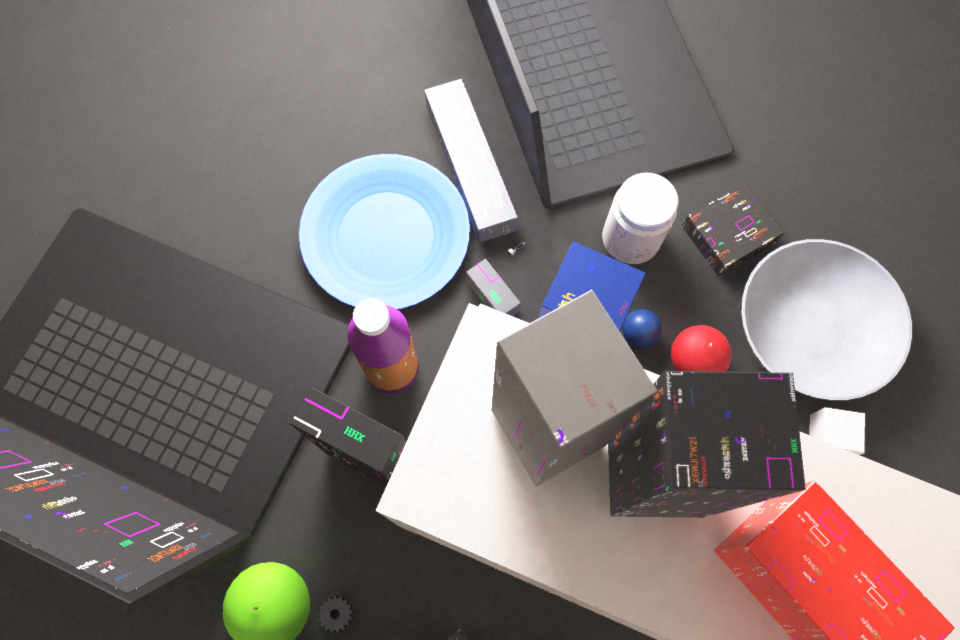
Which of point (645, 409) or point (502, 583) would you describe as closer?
point (645, 409)

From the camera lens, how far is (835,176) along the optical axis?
937 mm

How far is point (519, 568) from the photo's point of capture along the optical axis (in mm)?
605

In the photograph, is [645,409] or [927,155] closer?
[645,409]

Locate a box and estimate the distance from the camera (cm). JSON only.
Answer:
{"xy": [349, 436], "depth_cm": 66.2}

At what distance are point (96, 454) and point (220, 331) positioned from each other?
0.175 m

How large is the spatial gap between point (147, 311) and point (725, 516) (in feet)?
2.058

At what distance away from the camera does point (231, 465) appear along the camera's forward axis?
0.820 m

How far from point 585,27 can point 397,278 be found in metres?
0.394

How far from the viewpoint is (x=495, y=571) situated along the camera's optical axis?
2.628ft

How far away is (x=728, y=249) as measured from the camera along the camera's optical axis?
87.6 cm

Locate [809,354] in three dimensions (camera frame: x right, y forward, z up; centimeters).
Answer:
(35.6, 86.7, -3.7)

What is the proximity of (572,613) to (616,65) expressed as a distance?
62.7 centimetres

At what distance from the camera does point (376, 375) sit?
2.570 feet

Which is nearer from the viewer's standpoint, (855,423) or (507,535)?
(507,535)

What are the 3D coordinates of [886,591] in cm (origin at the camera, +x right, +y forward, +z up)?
(26.7, 52.7, -17.9)

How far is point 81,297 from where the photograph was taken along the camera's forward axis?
87.6 cm

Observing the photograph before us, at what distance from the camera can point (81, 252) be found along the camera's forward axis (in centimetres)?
89.2
